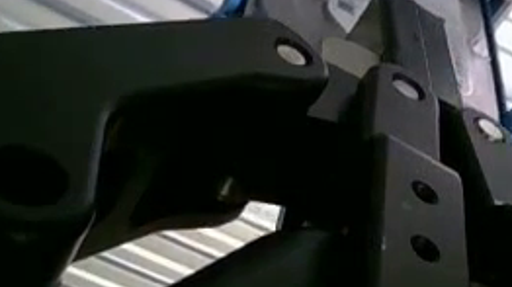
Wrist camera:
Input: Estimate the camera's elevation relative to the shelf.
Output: 35.1 centimetres
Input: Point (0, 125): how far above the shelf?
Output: 29.3 centimetres
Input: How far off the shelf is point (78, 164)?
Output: 29.5 centimetres
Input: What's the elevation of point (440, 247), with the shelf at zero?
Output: 29.1 centimetres
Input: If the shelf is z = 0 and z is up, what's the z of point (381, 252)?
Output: 29.5 centimetres
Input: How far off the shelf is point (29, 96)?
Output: 28.7 centimetres
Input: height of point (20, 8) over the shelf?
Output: 0.0 centimetres
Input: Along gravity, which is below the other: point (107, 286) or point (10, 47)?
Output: Point (107, 286)
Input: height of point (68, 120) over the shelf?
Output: 28.9 centimetres
